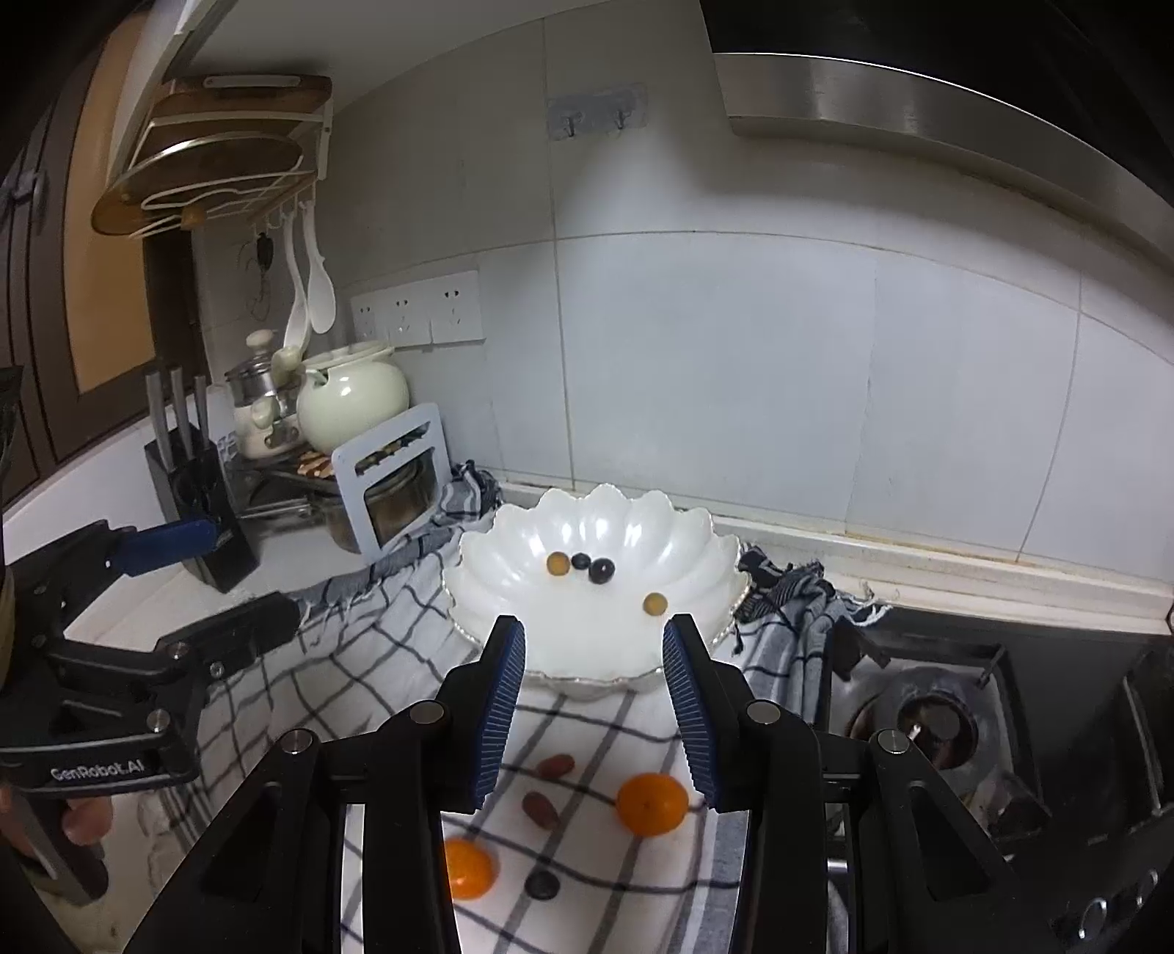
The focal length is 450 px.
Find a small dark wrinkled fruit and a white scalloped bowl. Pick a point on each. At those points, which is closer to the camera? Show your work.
Small dark wrinkled fruit: at (540, 809), depth ≈ 26.2 cm
White scalloped bowl: at (593, 641), depth ≈ 40.9 cm
Compare the depths: 26.2 < 40.9
Closer to the camera: small dark wrinkled fruit
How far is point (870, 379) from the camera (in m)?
0.376
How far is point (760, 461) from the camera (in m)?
0.470
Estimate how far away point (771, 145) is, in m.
0.301
